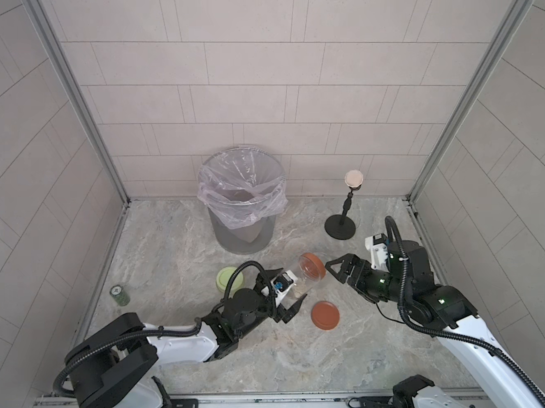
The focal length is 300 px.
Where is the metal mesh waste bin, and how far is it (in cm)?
(226, 236), 107.3 cm
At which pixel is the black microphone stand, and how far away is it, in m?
(333, 222), 1.149 m
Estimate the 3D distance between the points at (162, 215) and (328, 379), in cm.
79.7
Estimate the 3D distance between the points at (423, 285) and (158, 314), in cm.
71.2
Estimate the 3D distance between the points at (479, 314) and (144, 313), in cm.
82.5
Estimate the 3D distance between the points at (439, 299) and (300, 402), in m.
0.466
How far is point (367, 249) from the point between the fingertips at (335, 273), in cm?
9.8
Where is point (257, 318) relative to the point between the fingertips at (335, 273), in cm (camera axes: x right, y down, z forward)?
-19.3, 9.1, -6.2
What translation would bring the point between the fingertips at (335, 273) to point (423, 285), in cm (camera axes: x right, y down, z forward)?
11.1, -1.0, -19.2
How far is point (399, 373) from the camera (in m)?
0.810
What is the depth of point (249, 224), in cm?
86.8
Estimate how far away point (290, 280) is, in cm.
67.0
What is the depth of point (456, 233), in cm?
102.5
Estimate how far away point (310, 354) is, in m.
0.841
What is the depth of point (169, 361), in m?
0.525
